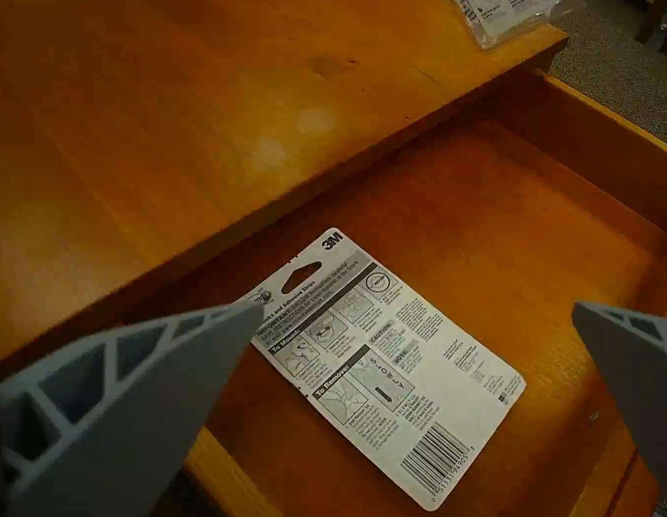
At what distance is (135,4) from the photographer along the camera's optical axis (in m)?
0.375

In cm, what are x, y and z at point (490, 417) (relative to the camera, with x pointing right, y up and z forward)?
(8.8, -9.3, 27.5)

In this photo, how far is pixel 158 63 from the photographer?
1.073ft

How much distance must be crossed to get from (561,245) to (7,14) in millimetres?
499

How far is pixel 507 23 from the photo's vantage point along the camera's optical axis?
28.9 cm

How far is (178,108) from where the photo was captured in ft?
0.980

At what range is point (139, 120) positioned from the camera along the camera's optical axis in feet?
0.945

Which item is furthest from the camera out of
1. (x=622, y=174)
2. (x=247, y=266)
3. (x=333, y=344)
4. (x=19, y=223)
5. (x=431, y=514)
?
(x=622, y=174)

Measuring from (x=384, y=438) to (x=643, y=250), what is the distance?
0.308 metres

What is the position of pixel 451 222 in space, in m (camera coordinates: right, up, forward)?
(0.100, 0.028, 0.405)

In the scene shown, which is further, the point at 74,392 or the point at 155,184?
the point at 155,184

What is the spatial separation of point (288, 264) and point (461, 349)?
0.129 meters

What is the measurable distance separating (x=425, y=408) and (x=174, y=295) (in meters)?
0.176

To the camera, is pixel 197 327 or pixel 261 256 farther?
pixel 261 256

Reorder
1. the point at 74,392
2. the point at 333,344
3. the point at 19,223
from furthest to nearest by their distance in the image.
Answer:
the point at 333,344 > the point at 19,223 > the point at 74,392

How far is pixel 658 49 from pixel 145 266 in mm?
2494

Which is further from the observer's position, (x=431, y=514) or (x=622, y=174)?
(x=622, y=174)

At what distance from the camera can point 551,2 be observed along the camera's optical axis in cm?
27.2

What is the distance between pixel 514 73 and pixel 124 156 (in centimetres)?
32.7

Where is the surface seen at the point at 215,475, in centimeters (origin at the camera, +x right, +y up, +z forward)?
(-4.8, -8.8, 20.4)

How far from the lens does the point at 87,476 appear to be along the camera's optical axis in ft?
0.227

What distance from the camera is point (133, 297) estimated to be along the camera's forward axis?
0.231 m

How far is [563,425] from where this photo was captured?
0.998 feet
